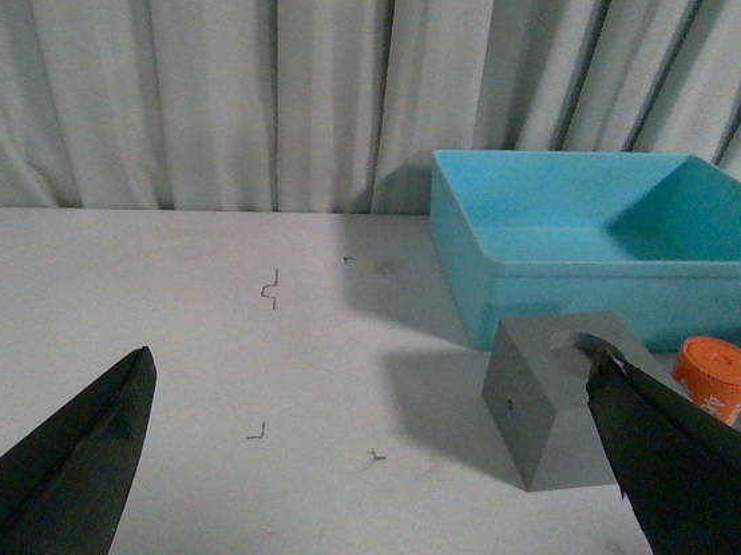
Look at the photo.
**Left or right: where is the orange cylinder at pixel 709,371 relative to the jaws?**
right

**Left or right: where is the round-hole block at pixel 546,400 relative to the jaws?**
right

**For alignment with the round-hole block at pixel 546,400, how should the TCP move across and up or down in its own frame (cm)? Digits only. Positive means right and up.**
(13.5, -17.9)

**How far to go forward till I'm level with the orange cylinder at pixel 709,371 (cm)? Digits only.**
18.4

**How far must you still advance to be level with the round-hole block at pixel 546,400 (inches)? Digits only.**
6.2

